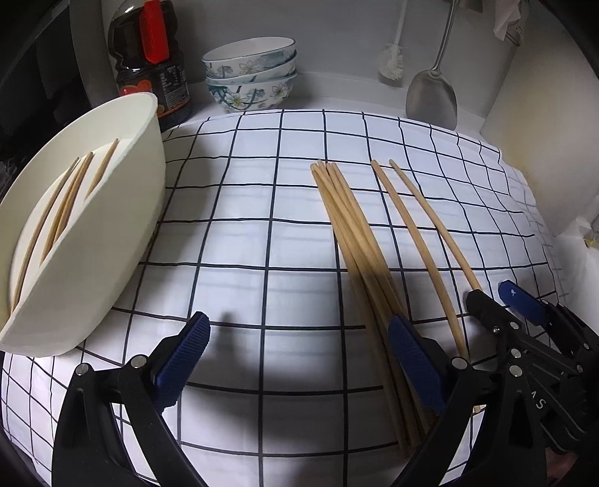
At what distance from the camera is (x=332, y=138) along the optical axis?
0.716 ft

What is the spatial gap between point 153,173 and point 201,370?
132mm

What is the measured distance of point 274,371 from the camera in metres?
0.115

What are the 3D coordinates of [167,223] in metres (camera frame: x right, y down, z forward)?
(-0.107, -0.022, 0.164)

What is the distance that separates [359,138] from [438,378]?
0.231 metres

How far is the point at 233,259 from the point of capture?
15.0cm

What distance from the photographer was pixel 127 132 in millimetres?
190

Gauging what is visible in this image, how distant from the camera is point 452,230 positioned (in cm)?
17.6

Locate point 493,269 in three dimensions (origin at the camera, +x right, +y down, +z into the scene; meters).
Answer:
(0.179, 0.017, 0.157)

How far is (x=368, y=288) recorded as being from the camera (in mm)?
142

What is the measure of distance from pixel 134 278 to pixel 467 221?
296mm

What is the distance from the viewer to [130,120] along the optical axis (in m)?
0.177

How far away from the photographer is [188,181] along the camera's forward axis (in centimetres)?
18.7

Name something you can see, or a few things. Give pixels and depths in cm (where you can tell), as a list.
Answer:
- cream tub [111,231]: 9.4 cm
- dark sauce bottle [149,63]
- metal spatula [429,97]: 22.4 cm
- cream wall panel [542,124]
- white checked cloth [243,244]: 15.7 cm
- white brush [390,63]: 24.5 cm

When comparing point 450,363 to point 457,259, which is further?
point 457,259

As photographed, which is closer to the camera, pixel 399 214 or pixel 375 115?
pixel 399 214

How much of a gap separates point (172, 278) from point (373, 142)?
23.1cm
